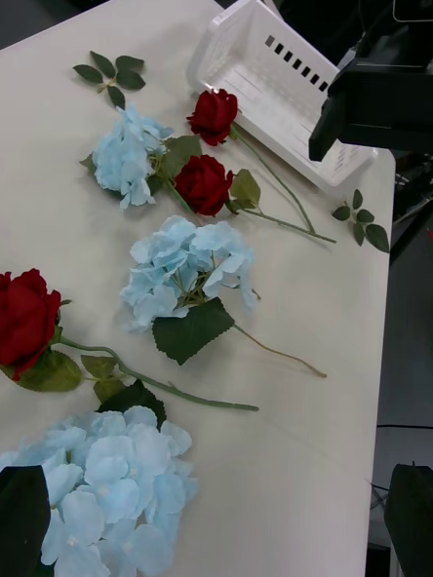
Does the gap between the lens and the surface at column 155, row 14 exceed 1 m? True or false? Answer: False.
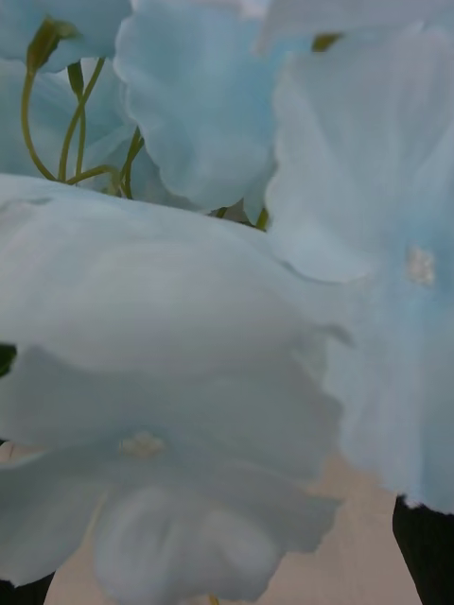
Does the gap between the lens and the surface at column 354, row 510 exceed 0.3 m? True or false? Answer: False.
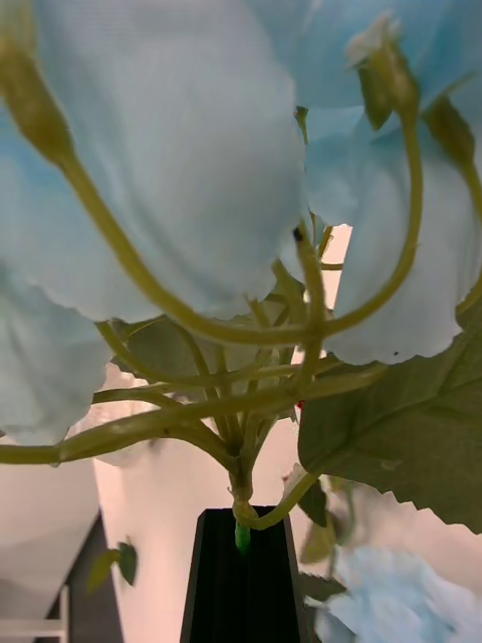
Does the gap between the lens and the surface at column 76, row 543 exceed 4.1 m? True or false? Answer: False.
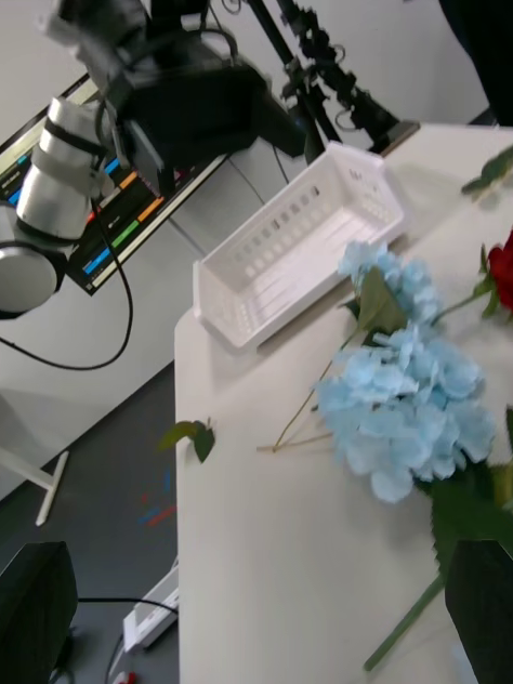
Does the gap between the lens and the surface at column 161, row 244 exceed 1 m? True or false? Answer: True.
